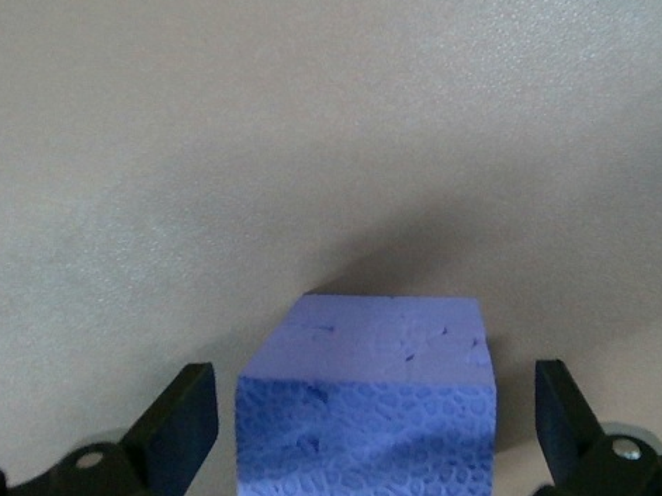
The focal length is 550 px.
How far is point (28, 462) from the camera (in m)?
0.192
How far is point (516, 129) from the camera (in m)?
0.175
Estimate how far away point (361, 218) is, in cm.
18.0
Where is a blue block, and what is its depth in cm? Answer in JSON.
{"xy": [367, 398], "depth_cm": 12.1}
